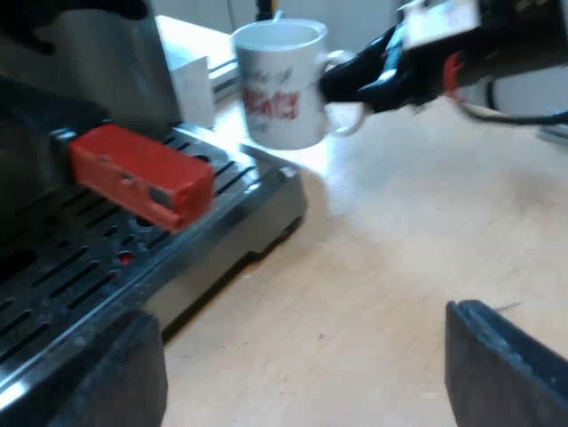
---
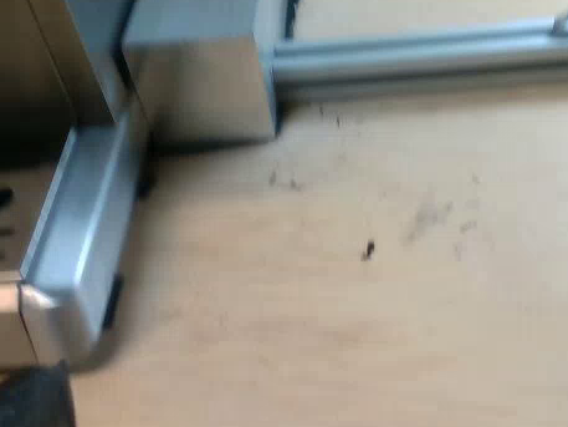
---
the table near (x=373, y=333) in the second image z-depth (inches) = 15
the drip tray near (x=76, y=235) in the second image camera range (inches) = 15
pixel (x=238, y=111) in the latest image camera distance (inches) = 19
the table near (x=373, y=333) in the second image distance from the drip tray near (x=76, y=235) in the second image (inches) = 6
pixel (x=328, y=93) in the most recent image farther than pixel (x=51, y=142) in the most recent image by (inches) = 3
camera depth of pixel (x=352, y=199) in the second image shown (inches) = 17
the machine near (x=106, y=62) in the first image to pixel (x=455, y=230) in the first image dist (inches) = 12
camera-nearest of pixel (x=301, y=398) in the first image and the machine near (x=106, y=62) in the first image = pixel (x=301, y=398) in the first image
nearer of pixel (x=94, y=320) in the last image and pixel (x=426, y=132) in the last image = pixel (x=94, y=320) in the last image
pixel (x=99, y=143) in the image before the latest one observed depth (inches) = 7
